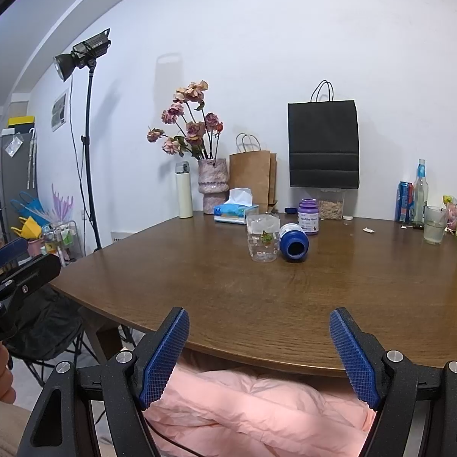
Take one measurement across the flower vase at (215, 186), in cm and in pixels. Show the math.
Real size ≈ 12.6 cm
Edges: (198, 187), (228, 186)
Apparent size = √((228 - 198)² + (187 - 186)²) = 30 px
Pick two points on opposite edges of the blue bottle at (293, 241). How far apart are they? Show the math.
Real size ≈ 5.8 cm
Edges: (279, 242), (308, 241)
Apparent size = √((308 - 279)² + (242 - 241)²) = 29 px
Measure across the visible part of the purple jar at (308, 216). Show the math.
Real size ≈ 10.1 cm
Edges: (308, 198), (308, 233)
Apparent size = 233 - 198 = 35 px
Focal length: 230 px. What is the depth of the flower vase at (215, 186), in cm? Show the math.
Depth = focal length × real size / apparent size = 230 × 12.6 / 30 = 96.6 cm
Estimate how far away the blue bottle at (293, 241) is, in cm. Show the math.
Depth = focal length × real size / apparent size = 230 × 5.8 / 29 = 46.0 cm
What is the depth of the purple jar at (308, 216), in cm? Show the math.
Depth = focal length × real size / apparent size = 230 × 10.1 / 35 = 66.4 cm
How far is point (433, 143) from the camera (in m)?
0.681
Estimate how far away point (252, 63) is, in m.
0.793
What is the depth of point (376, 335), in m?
0.255
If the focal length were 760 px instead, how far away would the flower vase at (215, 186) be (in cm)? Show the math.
Depth = focal length × real size / apparent size = 760 × 12.6 / 30 = 319.2 cm
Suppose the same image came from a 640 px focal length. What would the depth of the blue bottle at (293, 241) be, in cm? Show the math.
Depth = focal length × real size / apparent size = 640 × 5.8 / 29 = 128.0 cm
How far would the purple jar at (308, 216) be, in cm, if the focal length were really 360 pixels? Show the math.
Depth = focal length × real size / apparent size = 360 × 10.1 / 35 = 103.9 cm
